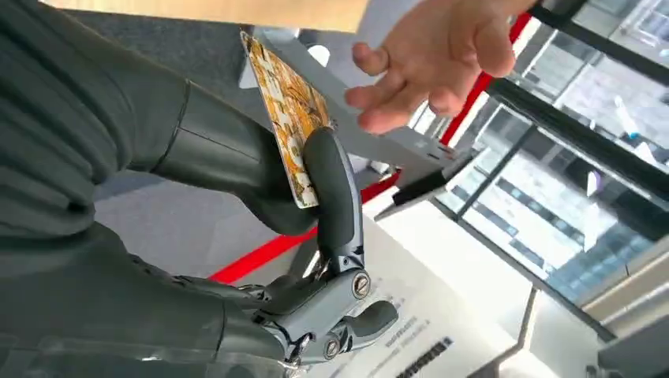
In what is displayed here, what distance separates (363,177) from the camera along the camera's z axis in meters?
3.841

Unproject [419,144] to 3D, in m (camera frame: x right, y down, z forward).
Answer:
(0.313, -0.176, 1.269)

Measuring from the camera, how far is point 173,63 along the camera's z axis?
127.3cm

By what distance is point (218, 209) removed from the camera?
2314 mm

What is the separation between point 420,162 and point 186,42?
3.138 ft

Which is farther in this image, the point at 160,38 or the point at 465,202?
the point at 465,202

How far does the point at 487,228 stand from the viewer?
3.805 m

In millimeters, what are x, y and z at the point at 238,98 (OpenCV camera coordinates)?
(-472, -455, 1668)

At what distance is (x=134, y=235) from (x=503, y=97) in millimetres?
3032

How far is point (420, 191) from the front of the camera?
3.705ft

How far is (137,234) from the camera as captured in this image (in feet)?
6.146

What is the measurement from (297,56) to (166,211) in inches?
45.58

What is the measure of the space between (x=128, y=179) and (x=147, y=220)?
37.6cm

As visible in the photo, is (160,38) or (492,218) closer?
(160,38)

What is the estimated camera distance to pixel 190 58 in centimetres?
131.1

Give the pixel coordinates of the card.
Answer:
[291, 118]

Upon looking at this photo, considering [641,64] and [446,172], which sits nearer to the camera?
[446,172]

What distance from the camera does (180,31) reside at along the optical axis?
120.0cm
